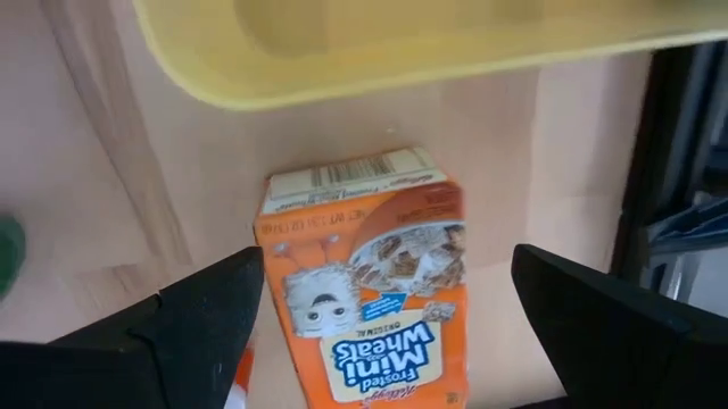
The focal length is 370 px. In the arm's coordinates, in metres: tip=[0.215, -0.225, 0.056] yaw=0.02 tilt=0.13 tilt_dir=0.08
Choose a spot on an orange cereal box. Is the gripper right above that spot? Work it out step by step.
Orange cereal box: at (364, 283)
Spot straight below the gripper: (382, 232)
Offset right in the image ≈ -0.006 m
Offset up in the image ≈ -0.021 m
Image right, in the arm's axes = (cos(yaw), sin(yaw)) = (cos(0.02), sin(0.02)) = (1.000, 0.020)
Image up, in the arm's axes = (-sin(yaw), cos(yaw)) = (-0.020, 1.000)
Move = offset right × image right + offset up × image up = -0.006 × (1.000, 0.020) + (-0.021) × (-0.020, 1.000) = (-0.006, -0.021) m
Target = tip + move = (0.215, -0.225) + (-0.006, -0.021) = (0.209, -0.246) m
Distance to move = √((-0.006)² + (-0.021)²) = 0.022 m
Lined up (within 0.02 m)? 0.022 ≥ 0.02, so no
